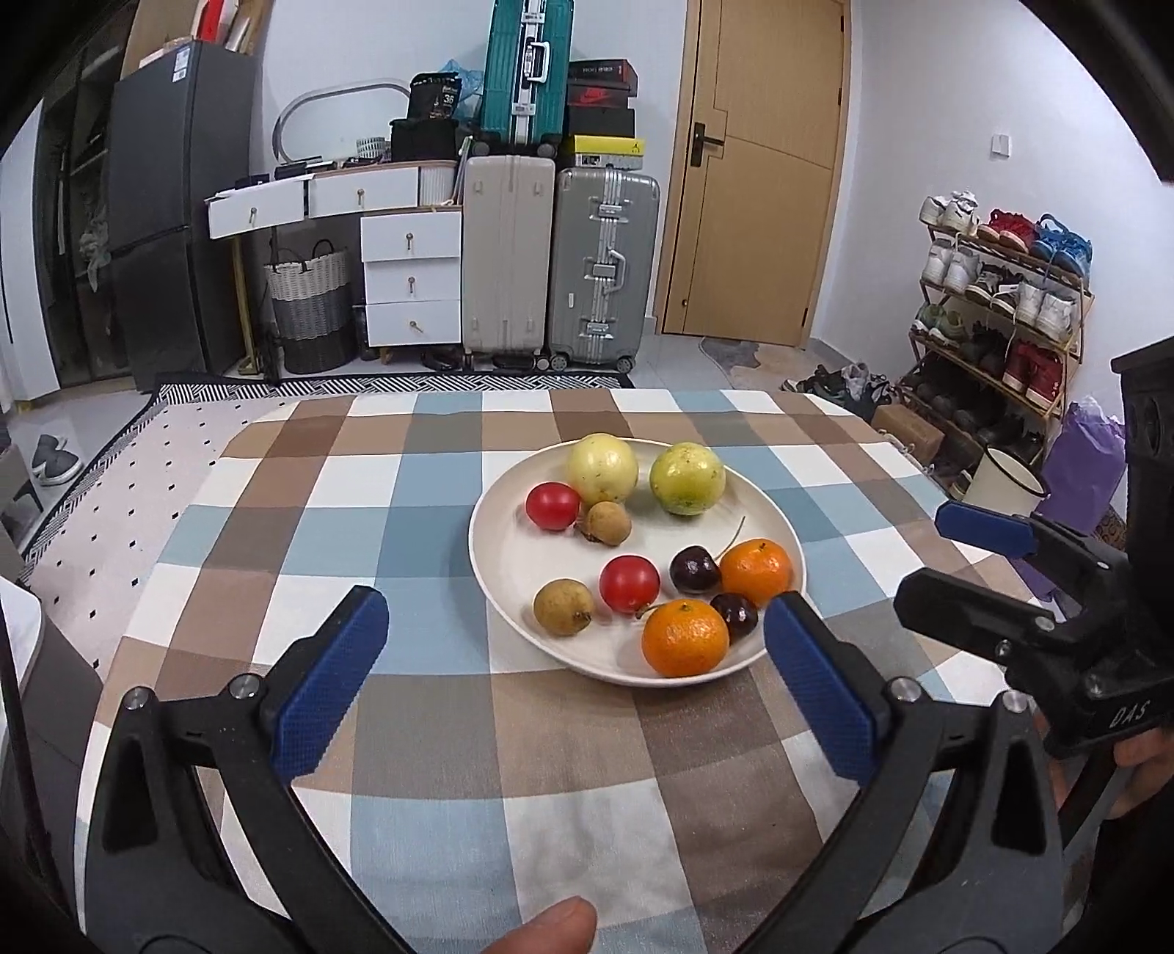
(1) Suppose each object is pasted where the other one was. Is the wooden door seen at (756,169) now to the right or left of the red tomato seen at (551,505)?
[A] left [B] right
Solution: A
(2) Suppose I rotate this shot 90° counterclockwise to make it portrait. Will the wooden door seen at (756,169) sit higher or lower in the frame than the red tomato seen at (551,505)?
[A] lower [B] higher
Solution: B
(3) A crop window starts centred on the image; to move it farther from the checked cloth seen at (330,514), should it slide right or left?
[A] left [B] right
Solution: B
